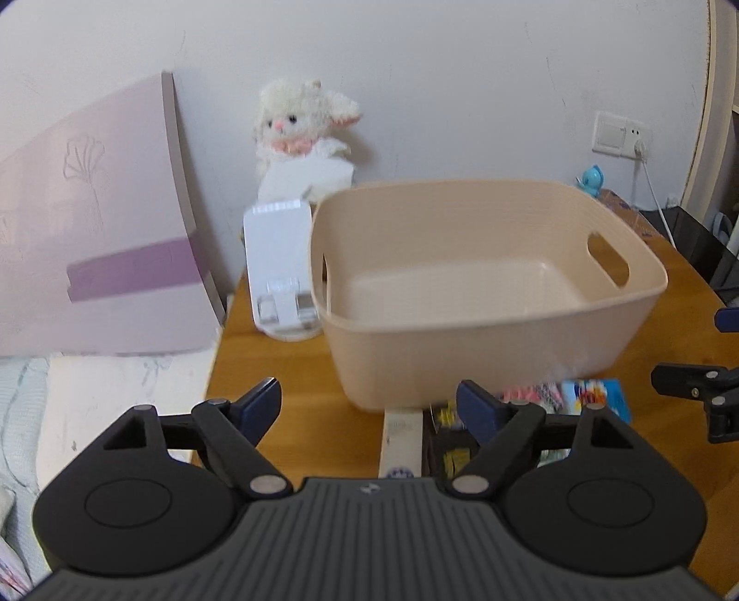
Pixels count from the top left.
### Distance, the spot at (402, 441) to the white plush lamb at (300, 124)?
Somewhere around 410 millimetres.

### Estimate the camera's range to the white phone stand at (279, 268).
315 millimetres or so.

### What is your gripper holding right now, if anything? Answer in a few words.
Nothing, it's empty.

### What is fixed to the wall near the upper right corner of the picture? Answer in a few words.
A white switch and socket panel.

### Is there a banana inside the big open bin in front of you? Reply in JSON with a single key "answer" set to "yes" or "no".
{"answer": "no"}

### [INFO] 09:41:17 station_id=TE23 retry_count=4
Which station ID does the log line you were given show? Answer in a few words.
TE23

